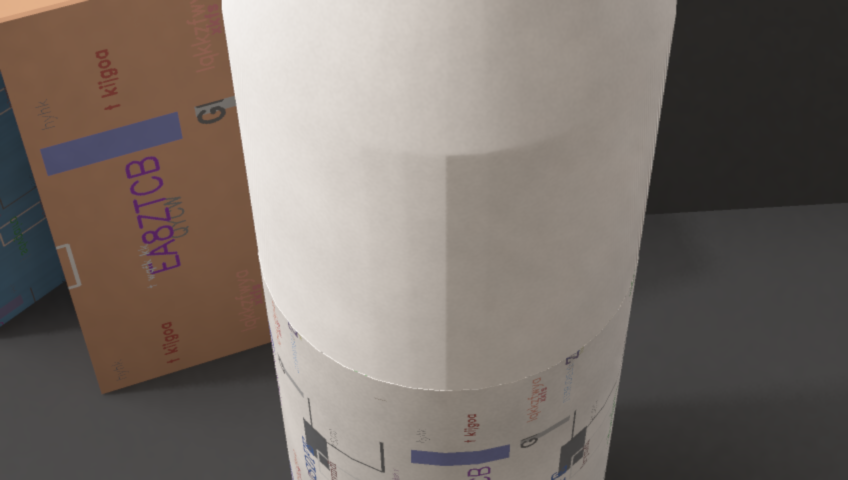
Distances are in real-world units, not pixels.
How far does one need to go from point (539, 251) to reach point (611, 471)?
212 millimetres

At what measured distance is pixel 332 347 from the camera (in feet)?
1.146

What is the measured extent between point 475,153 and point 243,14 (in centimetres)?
5.2

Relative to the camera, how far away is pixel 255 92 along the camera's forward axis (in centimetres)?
30.2

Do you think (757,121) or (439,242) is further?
(757,121)

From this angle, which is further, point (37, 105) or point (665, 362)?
point (665, 362)

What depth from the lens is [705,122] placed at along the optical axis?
0.538 m

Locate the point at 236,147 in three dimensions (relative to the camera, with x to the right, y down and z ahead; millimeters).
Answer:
(-54, -26, 464)

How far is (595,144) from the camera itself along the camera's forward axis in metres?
0.298

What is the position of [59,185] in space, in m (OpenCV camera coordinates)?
(-0.101, -0.015, 0.449)

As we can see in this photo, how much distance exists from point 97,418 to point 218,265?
70 millimetres

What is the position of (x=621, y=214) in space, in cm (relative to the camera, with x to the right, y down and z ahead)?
(4.0, -0.5, 32.8)

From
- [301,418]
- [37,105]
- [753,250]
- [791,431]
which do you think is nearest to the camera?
[301,418]

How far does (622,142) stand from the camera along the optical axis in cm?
30.6

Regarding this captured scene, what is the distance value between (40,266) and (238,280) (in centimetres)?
7.8

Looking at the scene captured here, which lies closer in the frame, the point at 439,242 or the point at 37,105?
the point at 439,242

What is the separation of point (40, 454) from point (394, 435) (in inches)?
7.58

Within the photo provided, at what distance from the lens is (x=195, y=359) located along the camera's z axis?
535 mm

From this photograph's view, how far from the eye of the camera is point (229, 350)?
0.538 meters

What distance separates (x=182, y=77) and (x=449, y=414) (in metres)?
0.134

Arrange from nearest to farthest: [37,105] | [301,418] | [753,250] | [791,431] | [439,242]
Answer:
[439,242] < [301,418] < [37,105] < [791,431] < [753,250]

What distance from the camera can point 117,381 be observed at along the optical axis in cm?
52.8

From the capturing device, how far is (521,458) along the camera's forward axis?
0.377 meters
